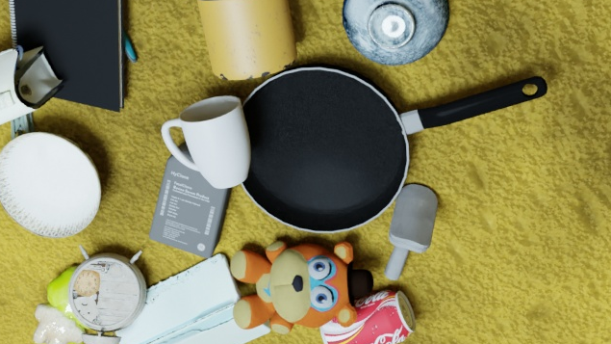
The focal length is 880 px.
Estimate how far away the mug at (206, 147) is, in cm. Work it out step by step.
Edges: (217, 95), (217, 188)
True span ≈ 10.6 cm
Apparent span = 188 - 95 = 93 px
Depth = focal length · true span / apparent span = 880 · 10.6 / 93 = 100.3 cm
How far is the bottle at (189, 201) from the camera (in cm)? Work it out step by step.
Edges: (199, 172), (179, 249)
True span ≈ 9.7 cm
Apparent span = √((199 - 179)² + (249 - 172)²) = 80 px
Depth = focal length · true span / apparent span = 880 · 9.7 / 80 = 106.7 cm
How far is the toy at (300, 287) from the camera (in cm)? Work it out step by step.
Edges: (235, 303), (369, 293)
True span ≈ 16.4 cm
Apparent span = √((369 - 235)² + (303 - 293)²) = 134 px
Depth = focal length · true span / apparent span = 880 · 16.4 / 134 = 107.7 cm
